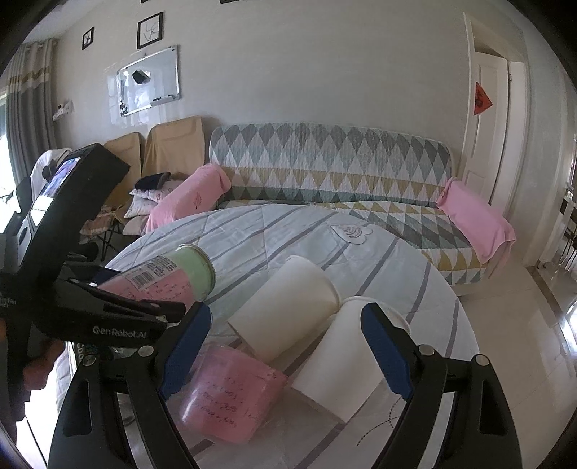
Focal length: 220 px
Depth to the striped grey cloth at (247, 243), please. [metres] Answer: 0.337 metres
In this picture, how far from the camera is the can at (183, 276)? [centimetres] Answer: 19.0 centimetres
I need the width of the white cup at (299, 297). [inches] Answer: 2.3 inches
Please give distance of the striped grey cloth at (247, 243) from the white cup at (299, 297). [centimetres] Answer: 17.6 centimetres
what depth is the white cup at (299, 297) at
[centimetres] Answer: 18.3 centimetres
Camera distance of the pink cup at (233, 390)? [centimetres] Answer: 12.1 centimetres
